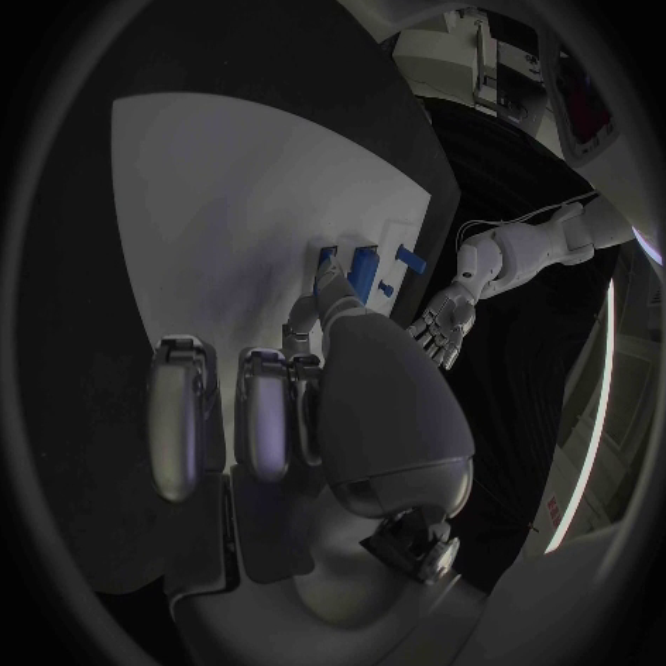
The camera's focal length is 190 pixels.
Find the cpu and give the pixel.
I don't see the cpu anywhere in the frame.
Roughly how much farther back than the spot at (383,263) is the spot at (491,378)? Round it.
Something like 49 cm.
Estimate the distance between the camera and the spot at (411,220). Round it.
About 30 cm from the camera.
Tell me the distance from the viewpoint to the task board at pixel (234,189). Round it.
About 9 cm from the camera.
